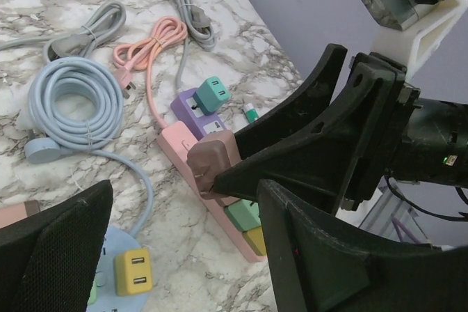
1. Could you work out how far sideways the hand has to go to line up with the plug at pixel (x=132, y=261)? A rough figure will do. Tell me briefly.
Something like 6cm left.
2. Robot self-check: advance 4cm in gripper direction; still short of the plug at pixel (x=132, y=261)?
No.
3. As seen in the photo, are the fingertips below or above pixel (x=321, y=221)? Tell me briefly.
The fingertips appear above pixel (x=321, y=221) in the photo.
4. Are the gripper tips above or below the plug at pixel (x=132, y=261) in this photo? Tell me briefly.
In the photo, the gripper tips are above the plug at pixel (x=132, y=261).
